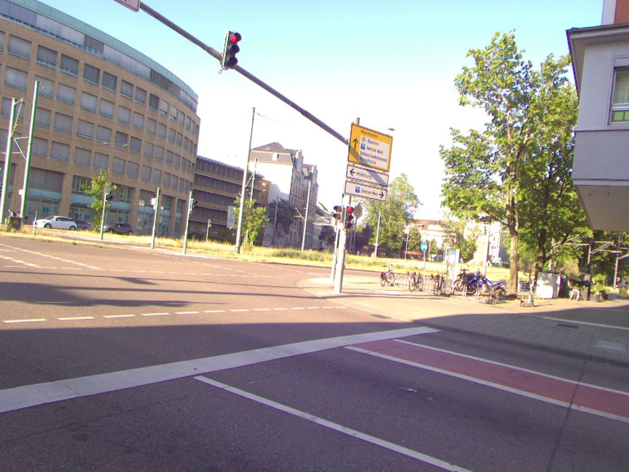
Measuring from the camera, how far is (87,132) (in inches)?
2520

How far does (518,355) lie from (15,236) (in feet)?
77.9

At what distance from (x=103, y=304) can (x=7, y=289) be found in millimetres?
1899

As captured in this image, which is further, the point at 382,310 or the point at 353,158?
the point at 353,158

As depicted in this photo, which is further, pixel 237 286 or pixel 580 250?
pixel 580 250

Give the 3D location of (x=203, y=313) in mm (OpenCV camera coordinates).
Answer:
(-2096, 1433, 8994)

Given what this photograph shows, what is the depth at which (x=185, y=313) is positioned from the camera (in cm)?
879

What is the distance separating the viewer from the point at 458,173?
2731cm

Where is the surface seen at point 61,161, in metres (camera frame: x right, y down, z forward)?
(-31.88, -9.08, 61.27)

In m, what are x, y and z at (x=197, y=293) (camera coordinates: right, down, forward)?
(-2.90, 1.40, 11.83)

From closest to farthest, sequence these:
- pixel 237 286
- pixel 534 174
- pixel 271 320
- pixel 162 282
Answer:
pixel 271 320 < pixel 162 282 < pixel 237 286 < pixel 534 174

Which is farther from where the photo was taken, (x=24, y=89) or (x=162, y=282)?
(x=24, y=89)

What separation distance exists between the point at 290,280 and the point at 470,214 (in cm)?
1053

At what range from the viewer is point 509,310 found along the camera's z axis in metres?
19.5

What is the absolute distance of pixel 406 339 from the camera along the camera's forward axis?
9284 millimetres

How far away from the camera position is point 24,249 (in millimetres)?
17692

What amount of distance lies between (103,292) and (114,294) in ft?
0.85

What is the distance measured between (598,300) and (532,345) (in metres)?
26.5

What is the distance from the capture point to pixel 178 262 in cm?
2153

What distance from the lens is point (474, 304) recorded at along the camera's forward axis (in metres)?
20.5

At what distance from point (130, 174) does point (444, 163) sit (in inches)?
2204

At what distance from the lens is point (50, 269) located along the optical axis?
12728 mm

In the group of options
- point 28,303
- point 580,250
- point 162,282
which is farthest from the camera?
point 580,250
